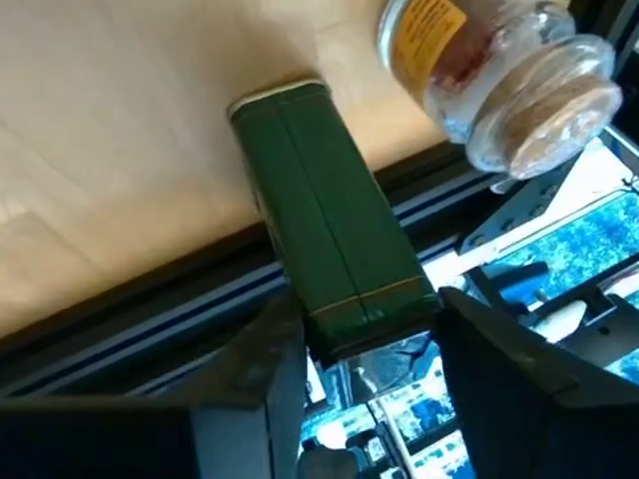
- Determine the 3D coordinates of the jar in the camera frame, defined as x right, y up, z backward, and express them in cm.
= (4.4, 4.0, -10.5)
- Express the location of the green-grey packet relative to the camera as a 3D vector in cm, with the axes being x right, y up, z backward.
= (0.2, 0.4, -10.6)
